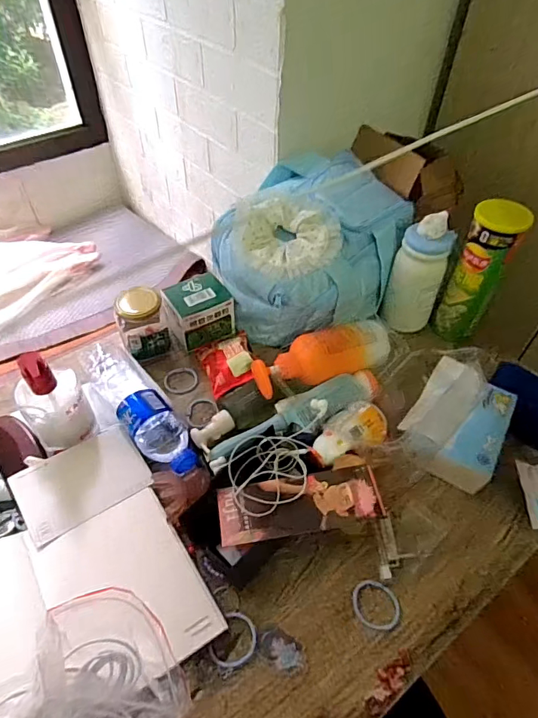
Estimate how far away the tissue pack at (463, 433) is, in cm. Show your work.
Edge pixels: (477, 368), (417, 465)
Physical size ≈ 14.4 cm
Apparent size = √((477 - 417)² + (465 - 368)²) = 114 px
Focal length ≈ 450 px
Depth = focal length · physical size / apparent size = 450 · 14.4 / 114 = 56.8 cm
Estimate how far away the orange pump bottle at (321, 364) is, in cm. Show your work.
Edge pixels: (253, 377), (388, 335)
Physical size ≈ 19.6 cm
Apparent size = √((388 - 253)² + (377 - 335)²) = 141 px
Depth = focal length · physical size / apparent size = 450 · 19.6 / 141 = 62.6 cm
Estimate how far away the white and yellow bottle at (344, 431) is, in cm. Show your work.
Edge pixels: (310, 450), (386, 418)
Physical size ≈ 10.1 cm
Apparent size = √((386 - 310)² + (450 - 418)²) = 82 px
Depth = focal length · physical size / apparent size = 450 · 10.1 / 82 = 55.4 cm
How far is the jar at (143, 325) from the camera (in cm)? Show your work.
Edge pixels: (133, 287), (151, 359)
Physical size ≈ 11.1 cm
Apparent size = √((151 - 133)² + (359 - 287)²) = 74 px
Depth = focal length · physical size / apparent size = 450 · 11.1 / 74 = 67.5 cm
